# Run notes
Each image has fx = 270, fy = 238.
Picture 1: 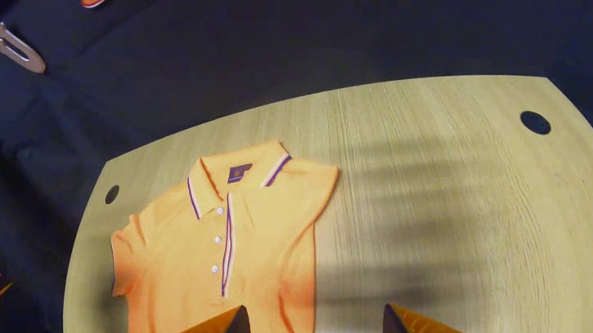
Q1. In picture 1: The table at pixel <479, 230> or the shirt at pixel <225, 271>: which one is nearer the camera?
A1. The table, by the look of it.

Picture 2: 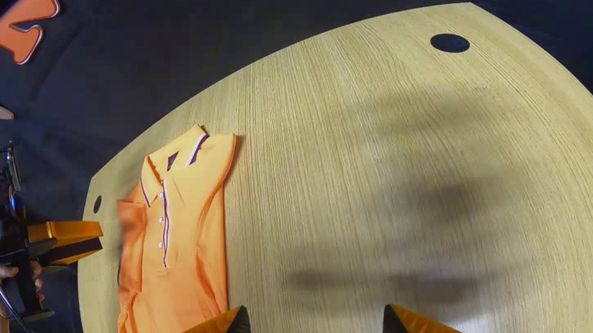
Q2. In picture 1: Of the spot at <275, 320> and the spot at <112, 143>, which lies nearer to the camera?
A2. Closer: the spot at <275, 320>

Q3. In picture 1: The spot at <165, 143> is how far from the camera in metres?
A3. Looks like 0.555 m.

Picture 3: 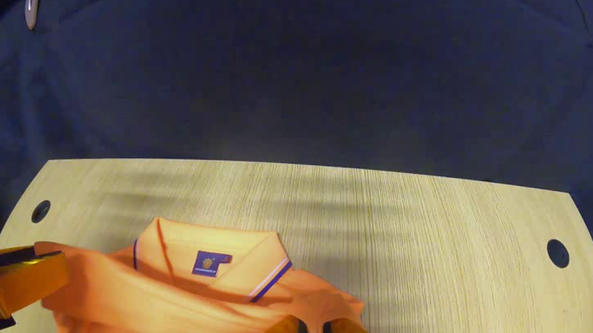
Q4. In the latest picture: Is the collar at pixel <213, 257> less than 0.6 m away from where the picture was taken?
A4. Yes

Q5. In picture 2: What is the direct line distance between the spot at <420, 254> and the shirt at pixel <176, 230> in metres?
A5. Roughly 0.302 m in a straight line.

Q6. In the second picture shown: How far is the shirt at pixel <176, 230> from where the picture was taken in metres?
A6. The shirt at pixel <176, 230> sits about 0.326 m away.

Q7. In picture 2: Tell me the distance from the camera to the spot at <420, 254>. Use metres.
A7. That's 0.186 m.

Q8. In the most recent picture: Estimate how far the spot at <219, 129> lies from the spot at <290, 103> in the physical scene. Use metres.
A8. Around 0.102 m, point to point.

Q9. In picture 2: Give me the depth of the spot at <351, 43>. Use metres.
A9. 0.365 m.

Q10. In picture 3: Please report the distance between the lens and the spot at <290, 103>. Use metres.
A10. The camera is 0.279 m from the spot at <290, 103>.

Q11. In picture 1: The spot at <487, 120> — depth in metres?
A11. Estimated at 0.313 m.

